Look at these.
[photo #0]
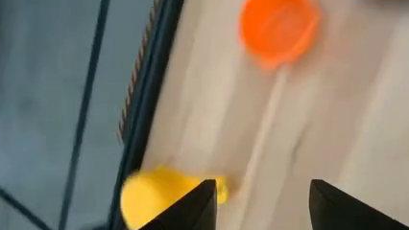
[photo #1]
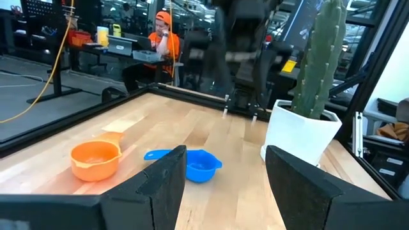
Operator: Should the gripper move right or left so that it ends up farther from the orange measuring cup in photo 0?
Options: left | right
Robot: left
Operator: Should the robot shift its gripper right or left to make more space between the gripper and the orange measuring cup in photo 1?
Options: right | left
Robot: right
